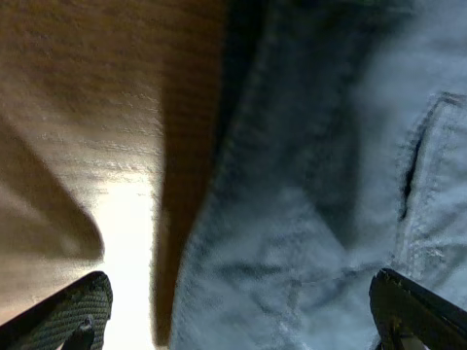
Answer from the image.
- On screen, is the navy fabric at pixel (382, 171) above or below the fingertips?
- The navy fabric at pixel (382, 171) appears above the fingertips in the picture.
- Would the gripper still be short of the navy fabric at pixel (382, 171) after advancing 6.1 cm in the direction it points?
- Nope
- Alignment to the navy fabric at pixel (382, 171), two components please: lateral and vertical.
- Jog 6 cm to the right and 2 cm up.
